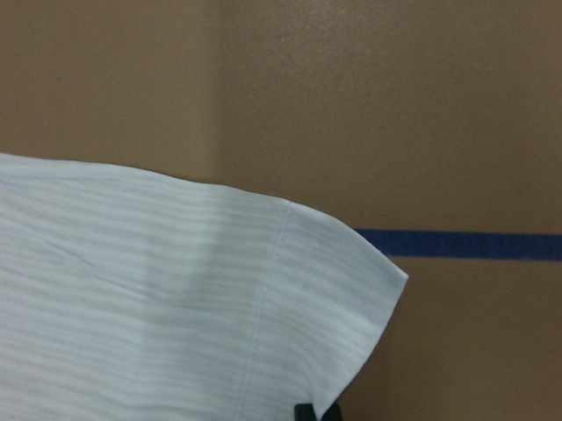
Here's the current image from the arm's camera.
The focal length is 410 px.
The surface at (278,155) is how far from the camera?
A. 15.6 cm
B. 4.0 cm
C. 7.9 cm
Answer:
A
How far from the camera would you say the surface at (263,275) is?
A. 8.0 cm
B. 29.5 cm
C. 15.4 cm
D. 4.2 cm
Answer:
C
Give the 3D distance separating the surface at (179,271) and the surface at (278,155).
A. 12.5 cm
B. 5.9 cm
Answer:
B
